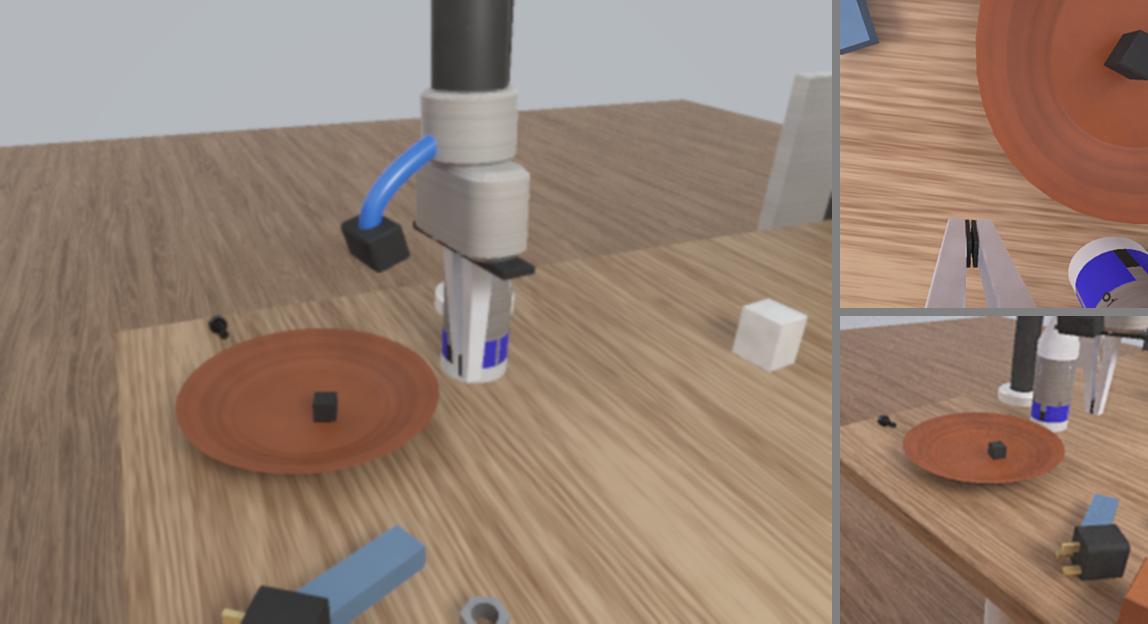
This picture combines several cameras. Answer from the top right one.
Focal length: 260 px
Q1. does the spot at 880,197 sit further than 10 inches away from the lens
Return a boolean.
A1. False

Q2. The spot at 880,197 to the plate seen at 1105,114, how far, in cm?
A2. ~17.2 centimetres

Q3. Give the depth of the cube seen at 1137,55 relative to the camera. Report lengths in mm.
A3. ~159 millimetres

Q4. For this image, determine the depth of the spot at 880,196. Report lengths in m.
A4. ~0.196 metres

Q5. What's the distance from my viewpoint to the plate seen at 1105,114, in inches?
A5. ~7.4 inches

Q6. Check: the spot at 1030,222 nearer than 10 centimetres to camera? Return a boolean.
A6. False

